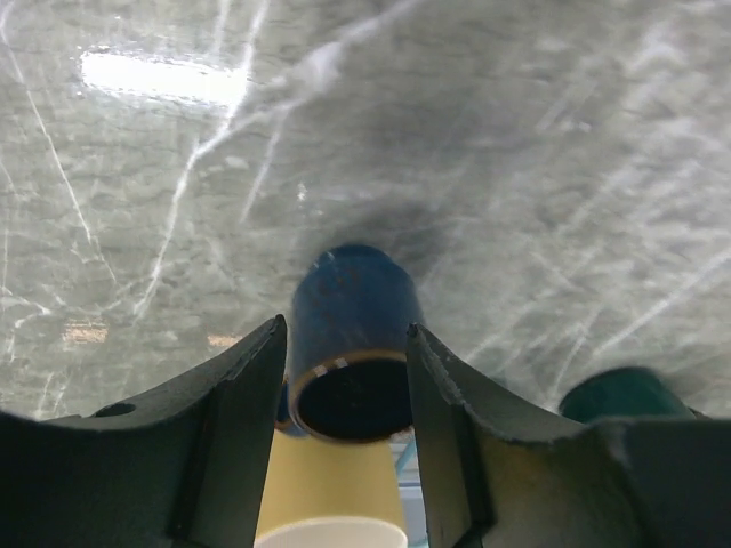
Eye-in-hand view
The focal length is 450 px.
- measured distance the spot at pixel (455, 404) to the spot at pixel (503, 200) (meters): 0.163
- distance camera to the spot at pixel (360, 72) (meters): 0.177
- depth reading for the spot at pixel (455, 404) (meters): 0.082
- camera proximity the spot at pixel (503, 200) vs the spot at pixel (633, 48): spot at pixel (633, 48)
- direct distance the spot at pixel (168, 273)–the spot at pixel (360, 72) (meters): 0.138
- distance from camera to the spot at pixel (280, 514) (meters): 0.205
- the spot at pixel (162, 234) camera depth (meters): 0.215
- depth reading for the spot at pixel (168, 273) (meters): 0.230
